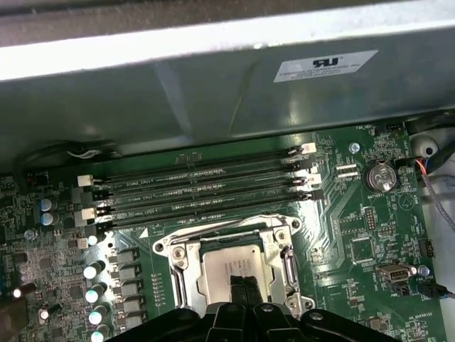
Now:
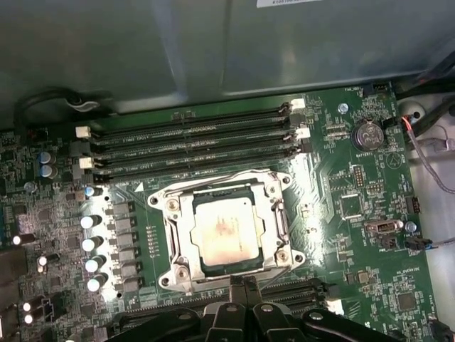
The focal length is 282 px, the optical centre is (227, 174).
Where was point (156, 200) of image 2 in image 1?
[161, 246]
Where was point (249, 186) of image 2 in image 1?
[258, 232]
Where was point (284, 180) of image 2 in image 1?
[293, 224]
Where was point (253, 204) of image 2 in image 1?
[262, 252]
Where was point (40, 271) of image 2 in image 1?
[41, 322]
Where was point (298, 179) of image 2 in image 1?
[307, 223]
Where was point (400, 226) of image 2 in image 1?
[413, 272]
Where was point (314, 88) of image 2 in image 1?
[325, 127]
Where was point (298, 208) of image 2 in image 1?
[307, 253]
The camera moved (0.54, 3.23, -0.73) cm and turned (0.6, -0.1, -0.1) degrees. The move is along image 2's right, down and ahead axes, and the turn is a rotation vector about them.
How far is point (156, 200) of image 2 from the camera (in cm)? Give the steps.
Same point in image 1: (161, 246)
Lens distortion: small
Without the rotation = (161, 246) rotated by (-0.6, 0.1, 0.1) degrees = (161, 249)
Parallax in y = 249 - 200 = 49 px
Pixels from centre = 249 - 174 = 75 px
Depth = (focal length * move down - pixels from centre * move ahead) / parallax = (282 * 3.23 - 75 * (-0.73)) / 49 = (910.86 - (-54.75)) / 49 = 965.61 / 49 = 19.7 cm
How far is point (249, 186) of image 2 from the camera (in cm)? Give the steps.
Same point in image 1: (258, 232)
Lens distortion: small
Without the rotation = (258, 232) rotated by (-0.6, 0.1, 0.1) degrees = (258, 235)
Parallax in y = 235 - 186 = 49 px
Pixels from centre = 235 - 174 = 61 px
Depth = (focal length * move down - pixels from centre * move ahead) / parallax = (282 * 3.23 - 61 * (-0.73)) / 49 = (910.86 - (-44.53)) / 49 = 955.39 / 49 = 19.5 cm
